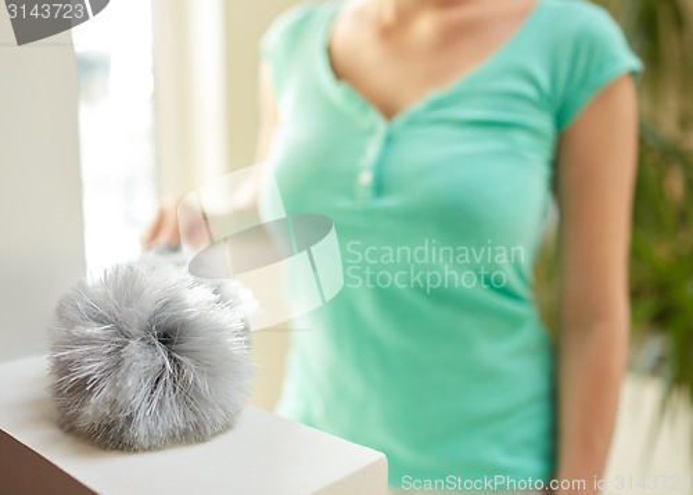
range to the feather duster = 760 mm.
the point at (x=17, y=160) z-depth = 851 mm.
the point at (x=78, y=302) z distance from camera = 791 mm.
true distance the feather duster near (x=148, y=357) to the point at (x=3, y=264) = 156 mm.
